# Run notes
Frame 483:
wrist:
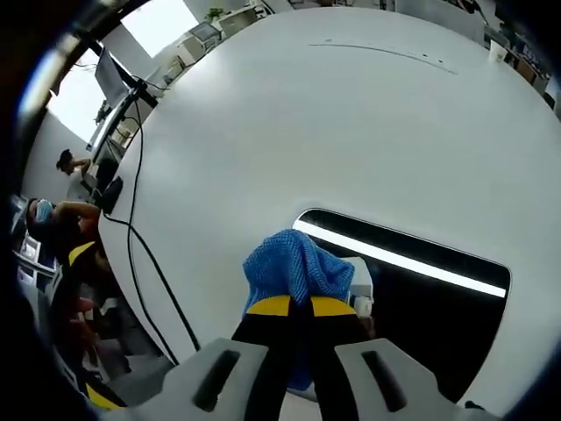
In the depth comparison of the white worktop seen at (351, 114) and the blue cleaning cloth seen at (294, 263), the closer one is the blue cleaning cloth.
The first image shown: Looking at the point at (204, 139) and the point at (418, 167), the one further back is the point at (204, 139).
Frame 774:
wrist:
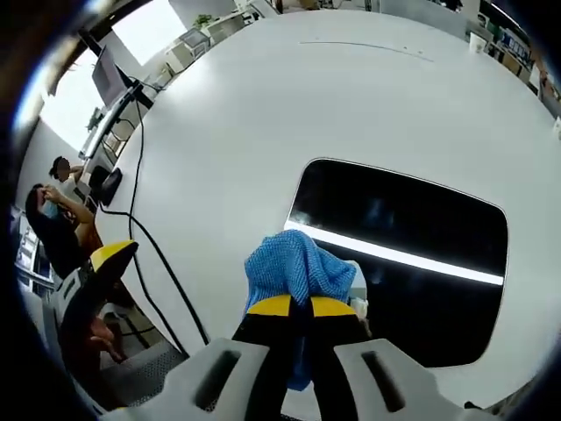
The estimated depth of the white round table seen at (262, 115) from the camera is 20.9 cm.
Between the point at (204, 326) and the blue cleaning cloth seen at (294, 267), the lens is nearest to the blue cleaning cloth seen at (294, 267).
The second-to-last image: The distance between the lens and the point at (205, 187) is 19.5 cm.
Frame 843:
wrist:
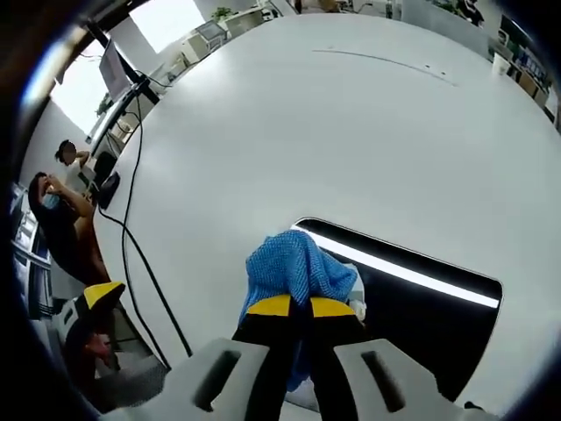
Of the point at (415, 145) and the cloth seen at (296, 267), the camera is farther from the point at (415, 145).
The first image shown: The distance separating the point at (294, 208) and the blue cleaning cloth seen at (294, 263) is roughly 6.0 cm.
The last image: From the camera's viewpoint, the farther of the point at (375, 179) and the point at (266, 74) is the point at (266, 74).
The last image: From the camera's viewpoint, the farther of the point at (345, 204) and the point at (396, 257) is the point at (345, 204).
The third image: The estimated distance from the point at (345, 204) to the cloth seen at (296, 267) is 7.1 cm.
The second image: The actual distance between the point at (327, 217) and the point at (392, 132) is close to 11.6 cm.
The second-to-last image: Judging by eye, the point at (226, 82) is 27.8 cm from the camera.
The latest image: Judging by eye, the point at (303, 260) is 11.0 cm from the camera.
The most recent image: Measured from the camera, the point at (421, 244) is 12.2 cm away.
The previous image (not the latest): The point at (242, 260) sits 15.2 cm from the camera.
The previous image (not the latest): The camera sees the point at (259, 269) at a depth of 11.4 cm.
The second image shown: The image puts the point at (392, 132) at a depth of 15.8 cm.
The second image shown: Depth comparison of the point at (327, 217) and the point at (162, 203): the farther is the point at (162, 203).
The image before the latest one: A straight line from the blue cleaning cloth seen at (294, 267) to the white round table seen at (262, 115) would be 19.1 cm long.
